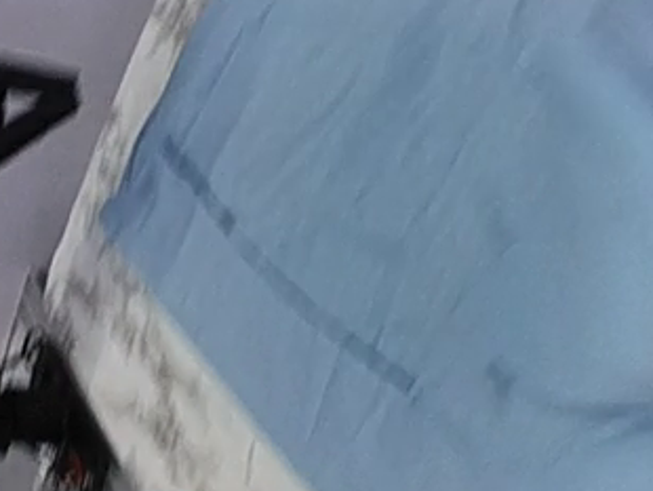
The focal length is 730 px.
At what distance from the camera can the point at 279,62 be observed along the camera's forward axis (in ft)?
1.69

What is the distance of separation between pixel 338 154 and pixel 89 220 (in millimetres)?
381

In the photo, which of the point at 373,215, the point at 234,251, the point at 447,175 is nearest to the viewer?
the point at 447,175

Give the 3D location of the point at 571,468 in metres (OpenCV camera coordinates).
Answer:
(0.107, 0.102, 0.304)

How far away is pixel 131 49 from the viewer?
77.9cm

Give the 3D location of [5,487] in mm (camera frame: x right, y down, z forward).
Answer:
(-409, 309, 831)

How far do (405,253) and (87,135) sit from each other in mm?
540

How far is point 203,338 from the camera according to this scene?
20.92 inches

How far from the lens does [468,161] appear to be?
1.212 ft

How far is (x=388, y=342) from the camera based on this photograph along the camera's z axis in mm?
391

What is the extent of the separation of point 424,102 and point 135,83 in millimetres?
405

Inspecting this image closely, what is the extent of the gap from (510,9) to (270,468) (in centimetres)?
31.5

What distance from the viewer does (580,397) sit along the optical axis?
11.86 inches

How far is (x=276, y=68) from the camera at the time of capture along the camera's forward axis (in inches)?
20.30

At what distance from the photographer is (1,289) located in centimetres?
83.0

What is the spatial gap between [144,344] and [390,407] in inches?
11.24

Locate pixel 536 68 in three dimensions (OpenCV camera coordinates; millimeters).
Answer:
(104, -88, 344)

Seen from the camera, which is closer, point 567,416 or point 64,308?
point 567,416

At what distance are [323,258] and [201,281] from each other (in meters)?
0.14

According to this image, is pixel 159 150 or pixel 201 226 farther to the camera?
pixel 159 150

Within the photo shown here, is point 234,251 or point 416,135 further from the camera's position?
point 234,251

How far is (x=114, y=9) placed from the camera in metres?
0.75

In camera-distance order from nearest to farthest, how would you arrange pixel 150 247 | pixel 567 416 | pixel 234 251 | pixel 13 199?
pixel 567 416
pixel 234 251
pixel 150 247
pixel 13 199
